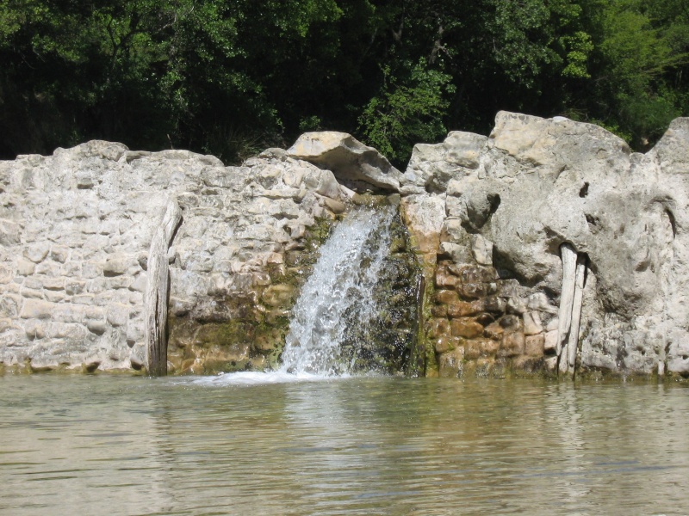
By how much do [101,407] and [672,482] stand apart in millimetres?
6311

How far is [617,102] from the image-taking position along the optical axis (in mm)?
48154

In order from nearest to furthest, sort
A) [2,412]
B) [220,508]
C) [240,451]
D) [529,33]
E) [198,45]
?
[220,508], [240,451], [2,412], [198,45], [529,33]

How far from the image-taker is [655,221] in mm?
16457

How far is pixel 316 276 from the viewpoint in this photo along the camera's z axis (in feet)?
61.8

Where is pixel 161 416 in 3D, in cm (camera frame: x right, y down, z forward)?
(-116, 101, 1183)

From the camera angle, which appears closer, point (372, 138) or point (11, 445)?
point (11, 445)

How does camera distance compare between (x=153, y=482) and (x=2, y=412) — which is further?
(x=2, y=412)

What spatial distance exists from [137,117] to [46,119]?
5.34ft

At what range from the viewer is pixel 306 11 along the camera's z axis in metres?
31.9

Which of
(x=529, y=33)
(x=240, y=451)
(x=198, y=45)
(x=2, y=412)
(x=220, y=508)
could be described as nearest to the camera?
(x=220, y=508)

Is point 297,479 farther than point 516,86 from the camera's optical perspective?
No

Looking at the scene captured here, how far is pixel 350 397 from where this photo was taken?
13.3m

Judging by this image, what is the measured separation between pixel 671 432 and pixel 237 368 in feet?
28.3

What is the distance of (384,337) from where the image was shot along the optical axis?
1783 centimetres

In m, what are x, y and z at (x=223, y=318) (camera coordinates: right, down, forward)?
(-1.20, 0.60, 18.51)

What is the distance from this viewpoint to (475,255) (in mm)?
17775

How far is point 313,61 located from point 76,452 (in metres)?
27.4

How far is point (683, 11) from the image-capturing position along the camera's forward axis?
2259 inches

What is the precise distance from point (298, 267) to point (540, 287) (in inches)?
121

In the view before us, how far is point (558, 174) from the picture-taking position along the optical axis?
1739 centimetres

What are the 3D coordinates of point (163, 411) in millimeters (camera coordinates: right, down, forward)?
(-1201, 1018, 12318)

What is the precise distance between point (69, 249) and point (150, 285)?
4.85 feet
